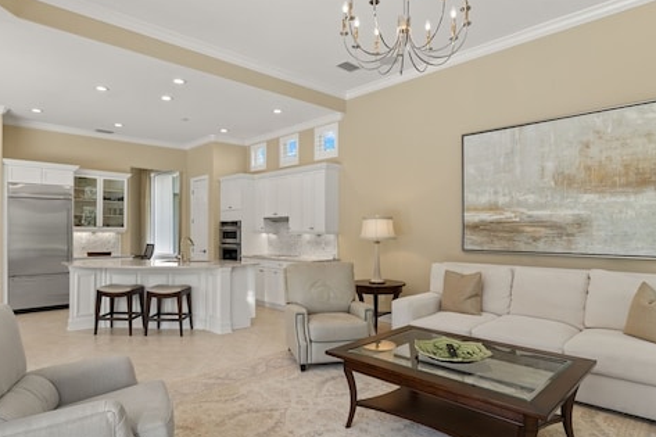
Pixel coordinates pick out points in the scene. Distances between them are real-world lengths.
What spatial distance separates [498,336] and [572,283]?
92 cm

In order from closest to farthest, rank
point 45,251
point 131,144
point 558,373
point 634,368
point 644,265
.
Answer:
point 558,373 → point 634,368 → point 644,265 → point 45,251 → point 131,144

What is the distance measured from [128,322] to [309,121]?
4046 mm

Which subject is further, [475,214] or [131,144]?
[131,144]

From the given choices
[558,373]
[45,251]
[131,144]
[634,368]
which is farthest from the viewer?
[131,144]

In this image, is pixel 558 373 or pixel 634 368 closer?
pixel 558 373

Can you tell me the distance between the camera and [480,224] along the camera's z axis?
4.75 m

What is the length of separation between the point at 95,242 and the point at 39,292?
1.45m

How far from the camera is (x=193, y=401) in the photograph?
309 cm

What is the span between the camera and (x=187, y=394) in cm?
323

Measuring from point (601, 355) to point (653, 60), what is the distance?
8.68 ft

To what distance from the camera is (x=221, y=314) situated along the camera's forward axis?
516 cm

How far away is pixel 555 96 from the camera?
432 cm

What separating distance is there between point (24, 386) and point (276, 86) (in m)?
4.41

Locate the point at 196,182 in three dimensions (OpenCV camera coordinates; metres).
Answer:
(-2.69, -0.73, 8.33)

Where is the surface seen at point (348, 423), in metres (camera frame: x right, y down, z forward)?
(0.14, 1.38, 2.74)

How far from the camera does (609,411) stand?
3045mm

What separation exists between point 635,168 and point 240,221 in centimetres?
575

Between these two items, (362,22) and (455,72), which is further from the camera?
(455,72)

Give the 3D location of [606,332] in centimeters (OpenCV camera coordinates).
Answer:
(223, 91, 337)

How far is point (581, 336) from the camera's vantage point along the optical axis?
3286 mm

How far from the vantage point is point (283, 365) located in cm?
395

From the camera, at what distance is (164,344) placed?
4.66 meters
